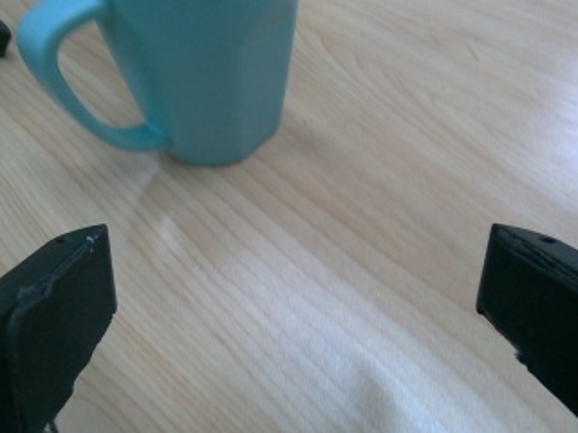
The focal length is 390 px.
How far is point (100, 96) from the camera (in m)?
0.235
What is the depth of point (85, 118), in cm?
14.6
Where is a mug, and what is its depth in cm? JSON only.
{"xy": [195, 76], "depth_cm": 14.9}
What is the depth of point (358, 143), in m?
0.209
